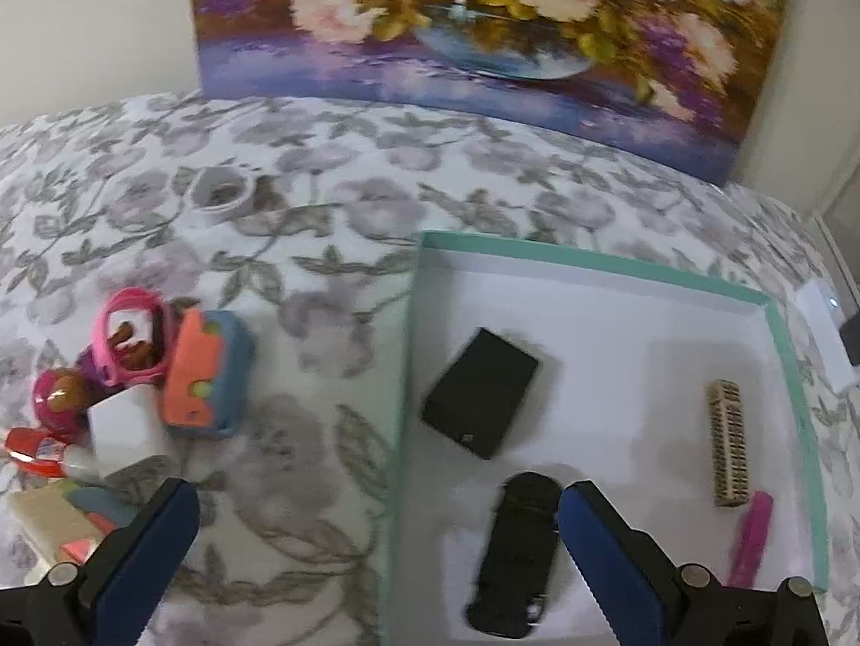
A curtain is raised over the photo from its bottom edge. Which of the black charger located at (479,391) or the black toy car located at (516,552) gets covered first?
A. the black toy car B. the black charger

A

To focus on the black toy car located at (516,552) instead of the white tape roll located at (222,188), should a photographer set the lens farther or nearer?
A. nearer B. farther

A

To grab the black charger located at (479,391) from the side while staying clear of the patterned gold bar located at (728,441), approach from its right or left side, camera's view?
A. right B. left

B

If the arm on the image's right takes whichever of the two is further right, which does it take, the black charger located at (479,391) or the white tape roll located at (222,188)?
A. the white tape roll B. the black charger

B

Suppose a person claims the black charger located at (479,391) is closer to the lens than the white tape roll located at (222,188). Is that person right or wrong?
A. right B. wrong

A

Going sideways from the right border of the picture to the black toy car located at (516,552), would the path cross the patterned gold bar located at (728,441)'s horizontal position?
A. yes B. no

A

